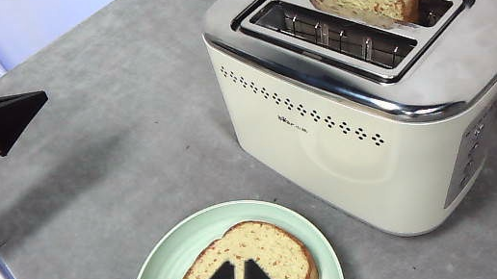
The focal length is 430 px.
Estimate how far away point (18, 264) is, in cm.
50.6
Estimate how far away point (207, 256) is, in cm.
43.4
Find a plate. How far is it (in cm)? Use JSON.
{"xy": [176, 251], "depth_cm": 45.6}
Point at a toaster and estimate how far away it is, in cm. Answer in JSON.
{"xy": [374, 113], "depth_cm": 30.1}
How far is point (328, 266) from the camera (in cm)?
40.6
